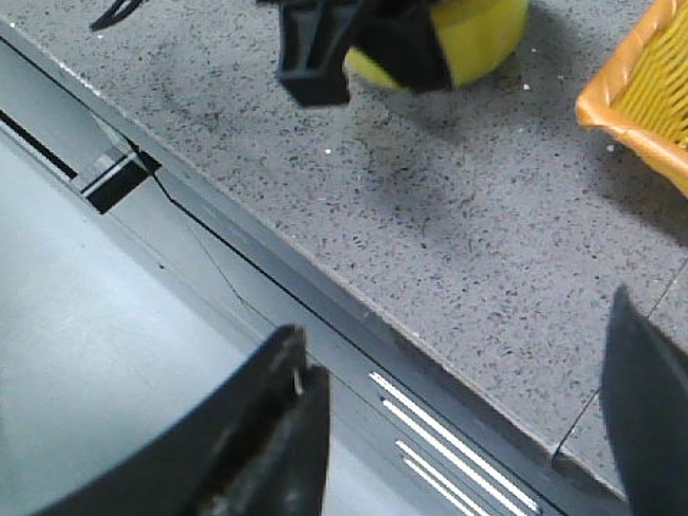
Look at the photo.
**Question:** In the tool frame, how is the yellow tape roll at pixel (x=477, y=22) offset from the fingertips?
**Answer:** right 0.4 inches; up 0.9 inches; forward 9.3 inches

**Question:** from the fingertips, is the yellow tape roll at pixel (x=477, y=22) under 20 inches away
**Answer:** yes

